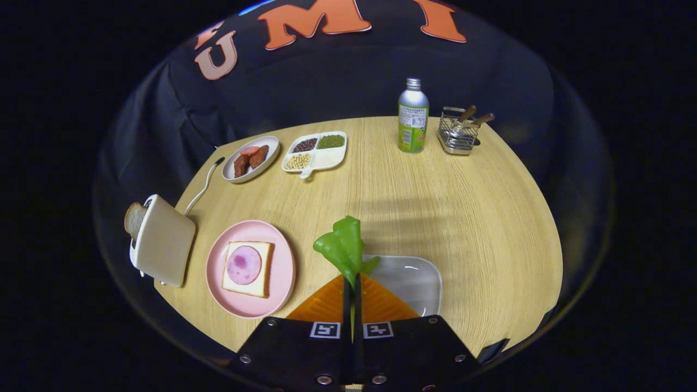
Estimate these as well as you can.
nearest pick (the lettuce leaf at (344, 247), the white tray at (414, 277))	lettuce leaf
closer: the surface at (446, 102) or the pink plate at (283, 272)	pink plate at (283, 272)
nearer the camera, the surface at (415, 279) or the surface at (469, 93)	surface at (415, 279)
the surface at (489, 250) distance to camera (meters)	0.22
